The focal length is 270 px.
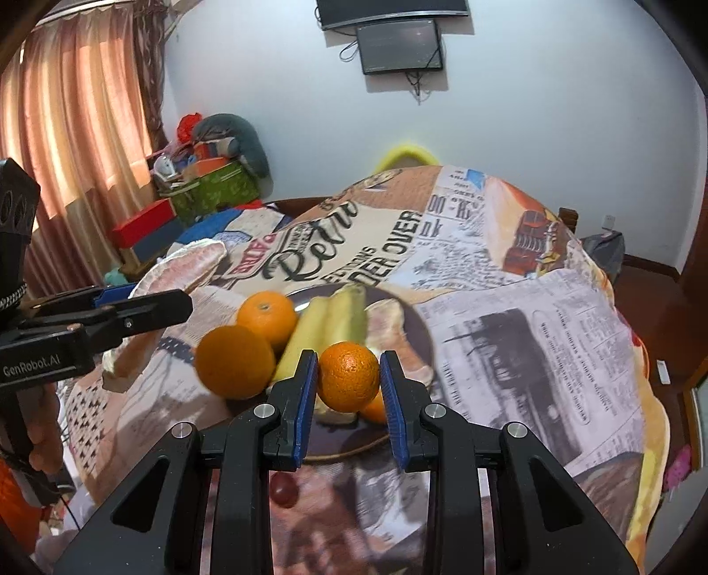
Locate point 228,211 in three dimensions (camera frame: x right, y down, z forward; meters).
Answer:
(-0.507, -0.353, 1.068)

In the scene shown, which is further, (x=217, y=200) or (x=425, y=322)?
(x=217, y=200)

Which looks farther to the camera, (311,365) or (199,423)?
(199,423)

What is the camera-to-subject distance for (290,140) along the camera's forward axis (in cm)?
143.9

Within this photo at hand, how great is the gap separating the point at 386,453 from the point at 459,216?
1.470ft

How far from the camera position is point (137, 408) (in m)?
0.21

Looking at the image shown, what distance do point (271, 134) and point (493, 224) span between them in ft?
4.93

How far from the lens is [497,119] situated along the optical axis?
0.99 meters

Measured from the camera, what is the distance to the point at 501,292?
0.949 ft

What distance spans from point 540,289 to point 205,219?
1138 millimetres

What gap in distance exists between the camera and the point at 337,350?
0.12 meters

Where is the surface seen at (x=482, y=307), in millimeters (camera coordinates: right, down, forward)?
(144, 15, 265)

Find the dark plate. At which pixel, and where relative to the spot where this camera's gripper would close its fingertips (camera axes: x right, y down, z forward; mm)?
(418,336), offset (63, 2, 106)

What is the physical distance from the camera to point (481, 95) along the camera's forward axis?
36.96 inches

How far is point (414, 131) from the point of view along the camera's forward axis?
1197mm

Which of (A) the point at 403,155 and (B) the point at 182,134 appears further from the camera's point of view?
(B) the point at 182,134

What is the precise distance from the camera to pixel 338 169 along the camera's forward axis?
1.47m

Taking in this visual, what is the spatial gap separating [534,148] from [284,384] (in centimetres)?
153.1
